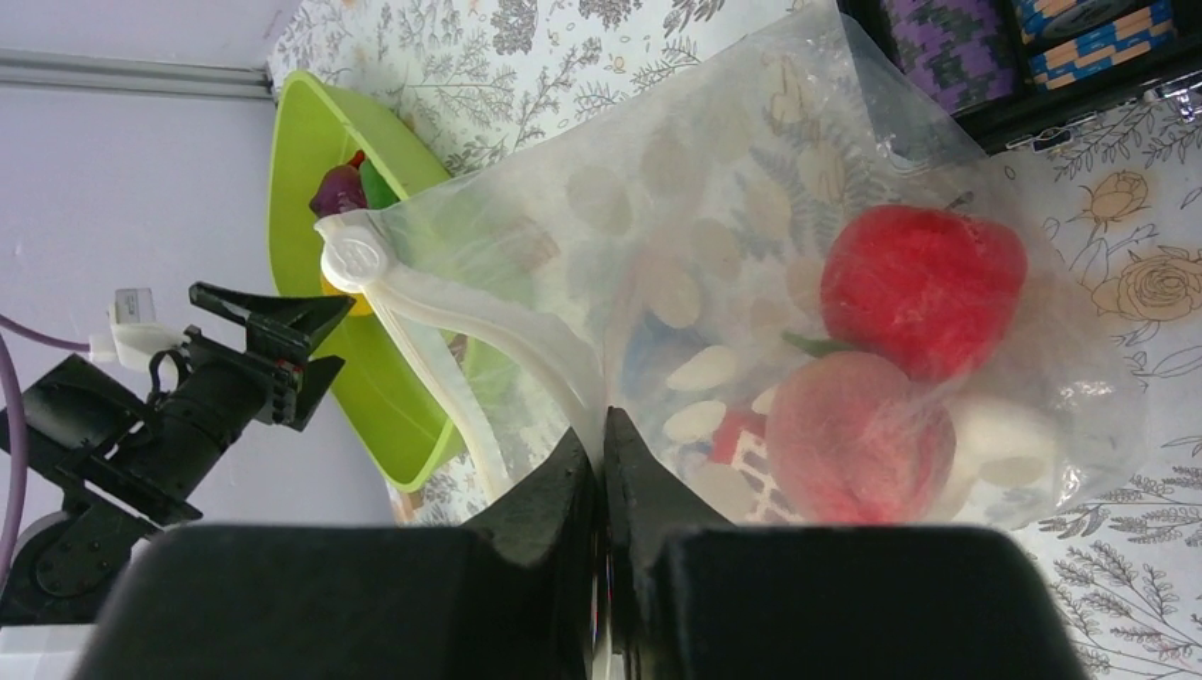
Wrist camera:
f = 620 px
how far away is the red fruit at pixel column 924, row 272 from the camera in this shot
Maybe 23.7 centimetres.
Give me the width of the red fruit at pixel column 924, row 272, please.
Maybe 7.5 centimetres.
